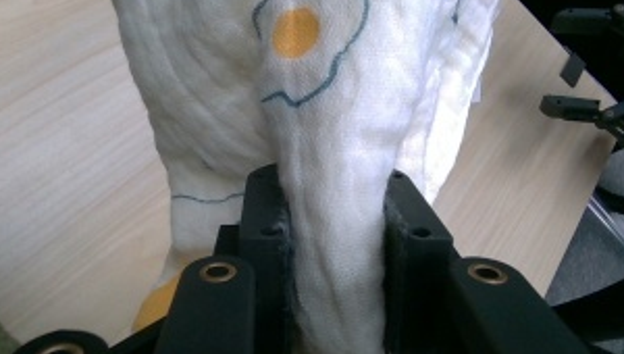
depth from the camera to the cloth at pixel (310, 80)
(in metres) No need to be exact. Approximately 0.08 metres.
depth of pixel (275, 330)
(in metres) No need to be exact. Approximately 0.08 metres.
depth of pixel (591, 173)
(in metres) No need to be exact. Approximately 0.47 metres.
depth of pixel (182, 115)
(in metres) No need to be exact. Approximately 0.10 metres.
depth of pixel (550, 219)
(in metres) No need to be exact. Approximately 0.42 metres.
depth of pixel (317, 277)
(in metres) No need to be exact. Approximately 0.08 metres.
